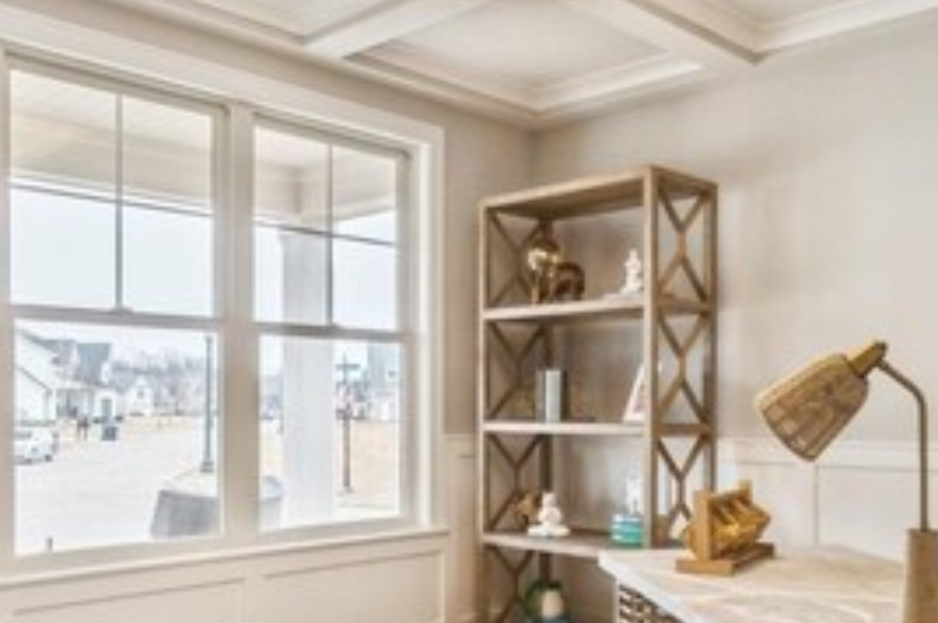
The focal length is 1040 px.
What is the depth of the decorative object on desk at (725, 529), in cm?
279.3
